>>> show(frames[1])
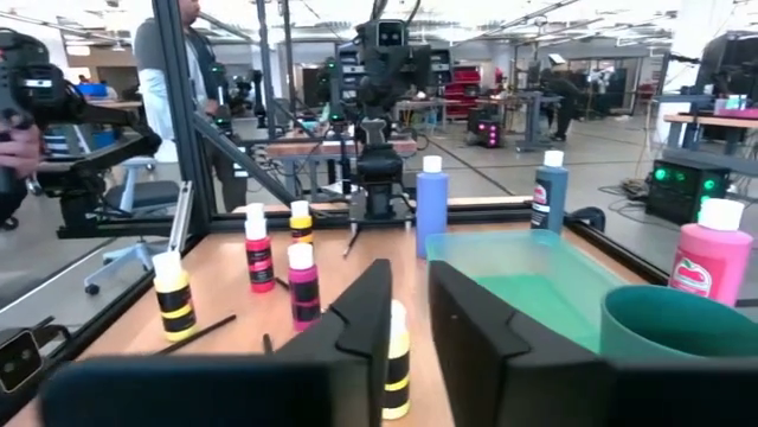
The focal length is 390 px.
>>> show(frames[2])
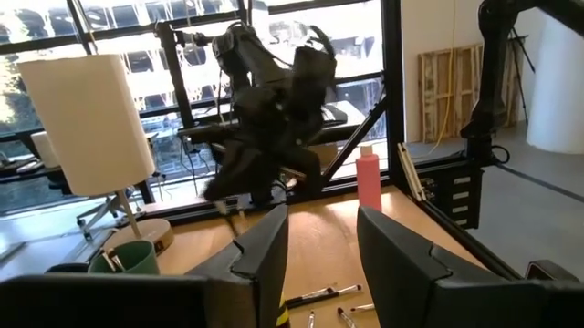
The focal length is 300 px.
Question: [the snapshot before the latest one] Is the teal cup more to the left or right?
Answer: Right

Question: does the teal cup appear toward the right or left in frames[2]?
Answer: Left

